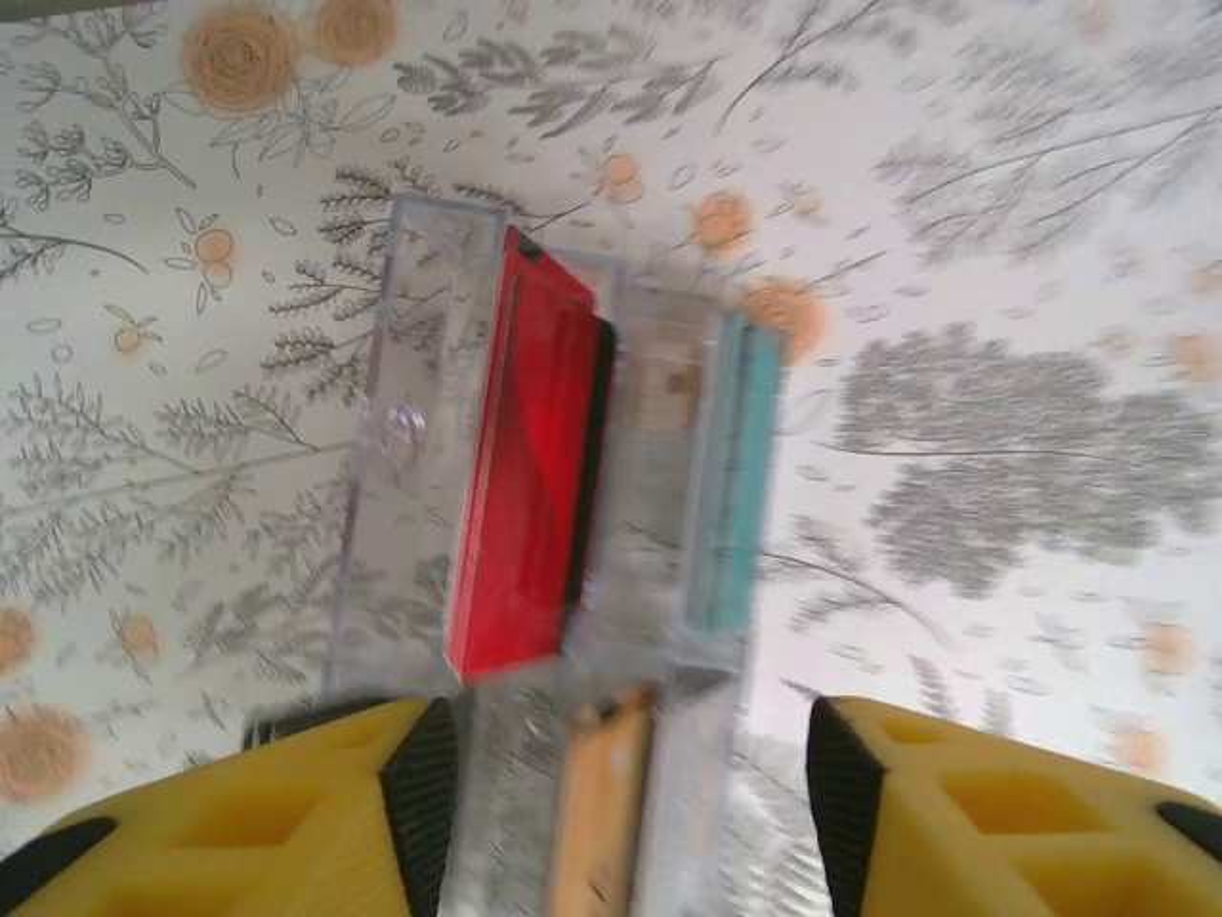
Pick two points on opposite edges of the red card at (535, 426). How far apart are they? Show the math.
Actual size ~ 9.2 cm
Edges: (500, 668), (560, 264)
Apparent size = sqrt((560 - 500)**2 + (668 - 264)**2) = 408 px
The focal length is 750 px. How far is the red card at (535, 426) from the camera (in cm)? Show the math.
Distance = focal length * actual size / apparent size = 750 * 9.2 / 408 = 16.9 cm
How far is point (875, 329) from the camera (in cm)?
24.8
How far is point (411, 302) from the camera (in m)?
0.229
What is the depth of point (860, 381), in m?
0.247
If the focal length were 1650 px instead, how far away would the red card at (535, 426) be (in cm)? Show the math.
Distance = focal length * actual size / apparent size = 1650 * 9.2 / 408 = 37.2 cm
